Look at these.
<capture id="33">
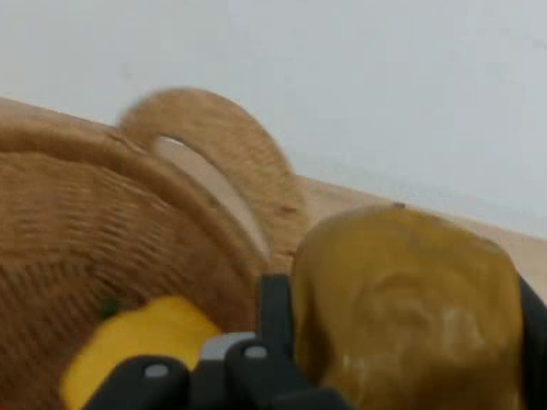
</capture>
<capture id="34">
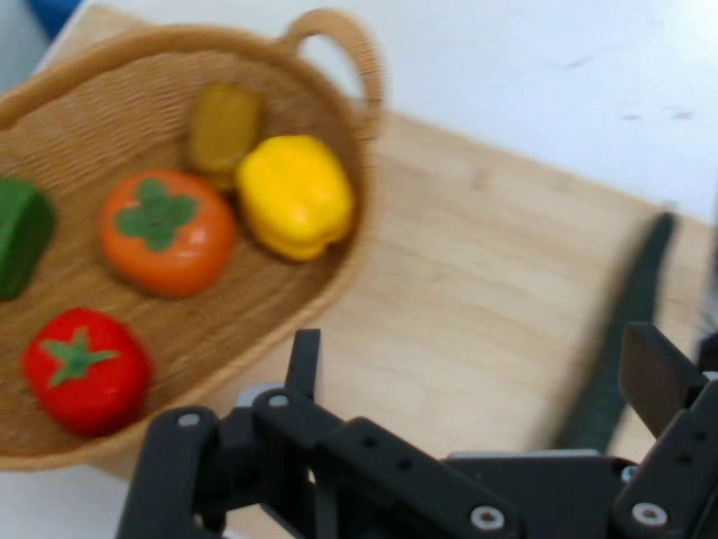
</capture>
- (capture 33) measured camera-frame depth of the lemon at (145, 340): 0.335m.
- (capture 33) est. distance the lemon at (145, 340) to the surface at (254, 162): 0.083m.
